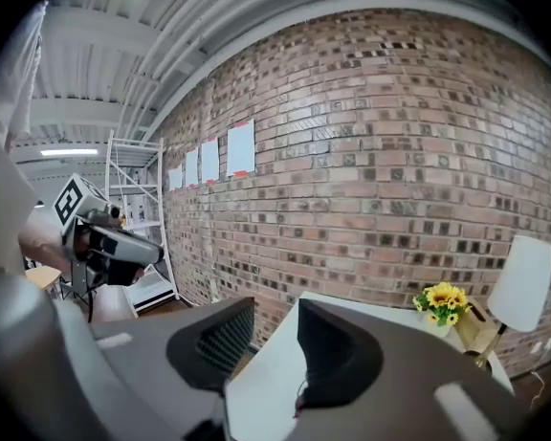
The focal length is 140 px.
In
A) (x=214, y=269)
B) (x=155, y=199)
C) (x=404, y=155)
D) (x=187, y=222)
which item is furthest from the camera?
(x=155, y=199)

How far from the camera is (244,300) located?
0.094 metres

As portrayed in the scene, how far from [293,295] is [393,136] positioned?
2.750 ft

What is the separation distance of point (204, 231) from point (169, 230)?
74.3 centimetres

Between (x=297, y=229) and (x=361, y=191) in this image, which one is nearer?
(x=361, y=191)

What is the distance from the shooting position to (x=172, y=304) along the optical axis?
1.418m

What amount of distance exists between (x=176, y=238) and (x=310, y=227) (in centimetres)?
138.9

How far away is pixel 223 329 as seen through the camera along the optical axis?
0.203 feet

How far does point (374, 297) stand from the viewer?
1.609ft

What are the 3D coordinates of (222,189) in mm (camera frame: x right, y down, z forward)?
(-334, -194, 875)

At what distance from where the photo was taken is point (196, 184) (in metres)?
1.028

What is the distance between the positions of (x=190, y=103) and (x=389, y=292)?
1969 mm

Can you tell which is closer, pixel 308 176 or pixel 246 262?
pixel 308 176

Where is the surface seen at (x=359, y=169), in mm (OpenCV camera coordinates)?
(317, -196, 490)

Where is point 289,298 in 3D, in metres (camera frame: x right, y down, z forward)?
(0.073, 0.418, 0.705)

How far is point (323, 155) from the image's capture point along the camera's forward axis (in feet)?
1.813

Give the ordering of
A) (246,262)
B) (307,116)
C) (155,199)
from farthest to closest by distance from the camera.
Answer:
(155,199)
(246,262)
(307,116)

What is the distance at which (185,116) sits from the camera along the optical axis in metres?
1.095

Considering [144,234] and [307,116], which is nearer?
[307,116]

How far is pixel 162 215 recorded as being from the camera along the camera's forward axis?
1404 millimetres

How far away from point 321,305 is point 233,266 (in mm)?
901

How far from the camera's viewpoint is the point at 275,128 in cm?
64.7

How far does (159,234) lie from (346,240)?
2.102 m
